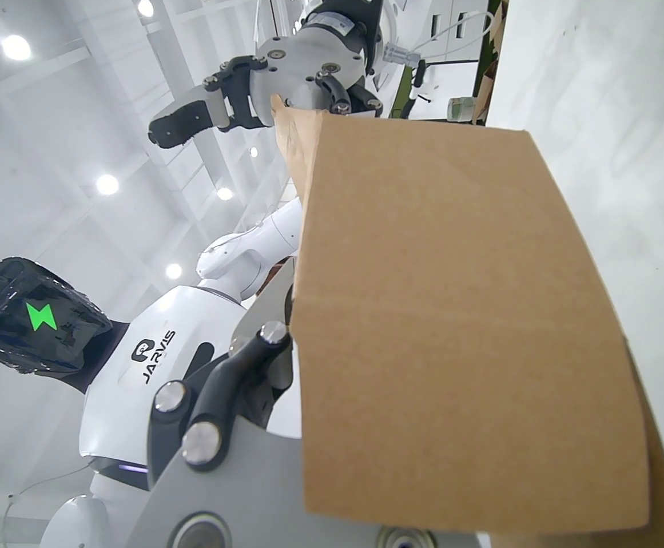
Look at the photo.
Relative to the camera, the point at column 602, row 223 sits at a depth of 9.3 inches.
The point at column 140, row 100 has a depth from the camera of 128.4 inches.
Between the point at column 74, row 230 and the point at column 600, row 189, the more distant from the lens is the point at column 74, row 230.
